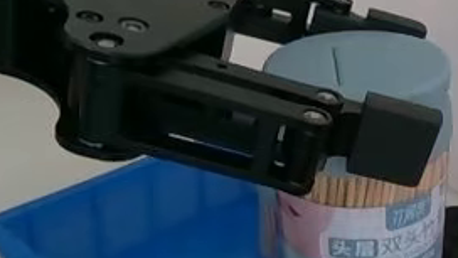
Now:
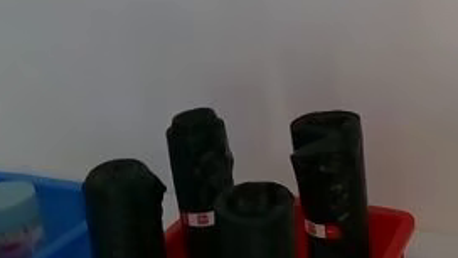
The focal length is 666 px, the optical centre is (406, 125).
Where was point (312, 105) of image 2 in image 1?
out of view
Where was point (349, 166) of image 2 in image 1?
out of view
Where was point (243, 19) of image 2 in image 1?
out of view
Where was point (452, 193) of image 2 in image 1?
out of view
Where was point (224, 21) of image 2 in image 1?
out of view
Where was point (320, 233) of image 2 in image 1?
out of view
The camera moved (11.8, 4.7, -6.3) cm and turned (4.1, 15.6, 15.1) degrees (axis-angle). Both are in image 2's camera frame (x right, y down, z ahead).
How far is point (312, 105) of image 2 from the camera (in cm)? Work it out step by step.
Same point in image 1: out of view, so can't triangulate
Depth ≈ 61.7 cm
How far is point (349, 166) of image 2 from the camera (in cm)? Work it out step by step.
Same point in image 1: out of view, so can't triangulate
Depth ≈ 43.8 cm
